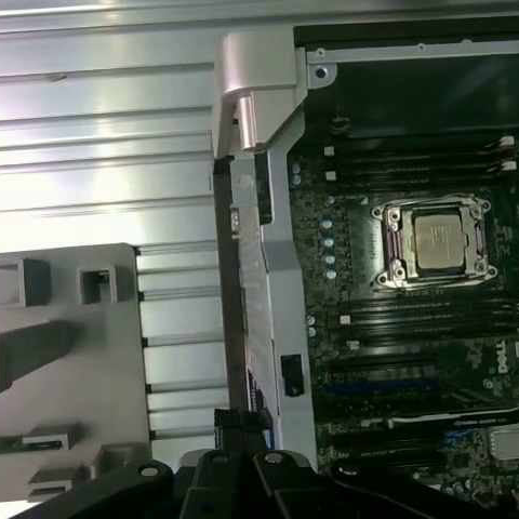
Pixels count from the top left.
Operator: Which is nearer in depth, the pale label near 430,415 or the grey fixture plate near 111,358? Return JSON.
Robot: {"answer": "pale label"}
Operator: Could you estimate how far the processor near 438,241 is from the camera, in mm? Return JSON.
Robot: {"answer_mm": 350}
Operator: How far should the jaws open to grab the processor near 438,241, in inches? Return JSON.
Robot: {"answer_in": 1.6}
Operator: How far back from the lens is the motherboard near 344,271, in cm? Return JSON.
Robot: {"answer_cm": 35.4}
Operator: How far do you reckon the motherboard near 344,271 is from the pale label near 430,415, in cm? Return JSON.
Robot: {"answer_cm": 12.4}
